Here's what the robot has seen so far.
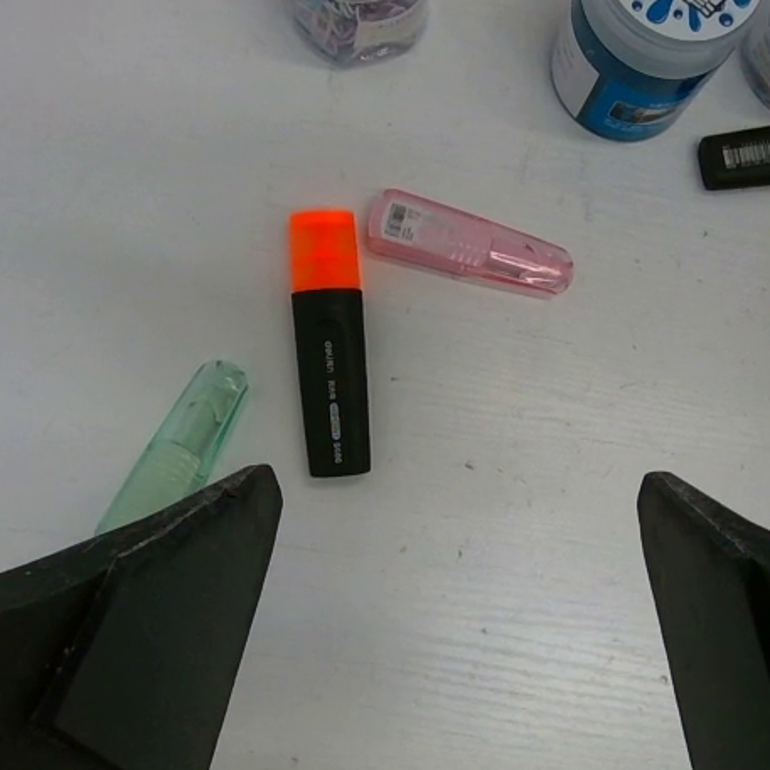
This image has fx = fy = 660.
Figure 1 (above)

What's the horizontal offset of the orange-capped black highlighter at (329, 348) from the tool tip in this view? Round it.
Left: 2 inches.
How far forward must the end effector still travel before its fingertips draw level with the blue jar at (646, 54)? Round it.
6 inches.
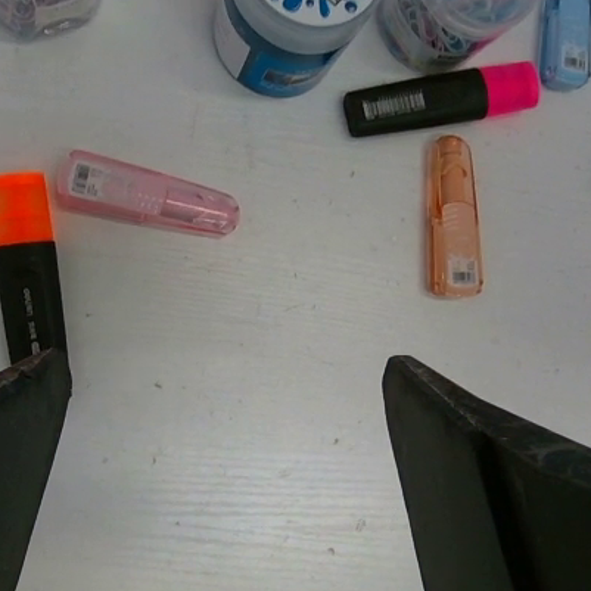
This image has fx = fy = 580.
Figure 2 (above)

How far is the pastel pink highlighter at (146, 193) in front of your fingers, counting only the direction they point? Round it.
5 inches.
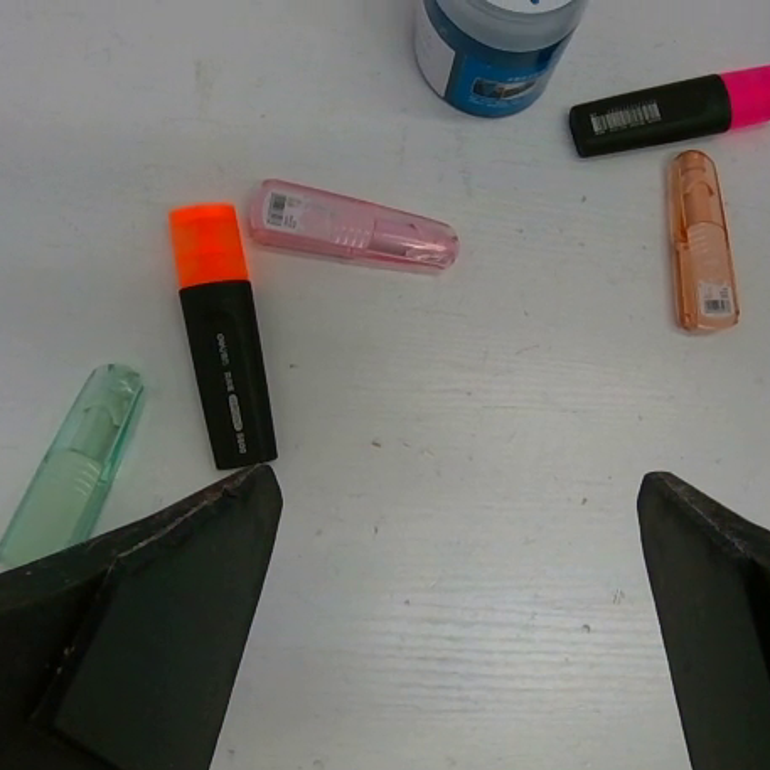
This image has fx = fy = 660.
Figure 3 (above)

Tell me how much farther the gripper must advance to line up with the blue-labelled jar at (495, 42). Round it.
7 inches.
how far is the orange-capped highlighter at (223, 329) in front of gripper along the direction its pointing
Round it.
4 inches.
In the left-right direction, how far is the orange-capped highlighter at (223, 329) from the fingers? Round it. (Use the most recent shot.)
Left: 4 inches.
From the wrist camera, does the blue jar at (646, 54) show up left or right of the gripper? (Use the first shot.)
Right.
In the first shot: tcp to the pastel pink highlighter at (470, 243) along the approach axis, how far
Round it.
5 inches.
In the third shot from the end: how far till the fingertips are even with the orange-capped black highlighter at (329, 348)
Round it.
4 inches.
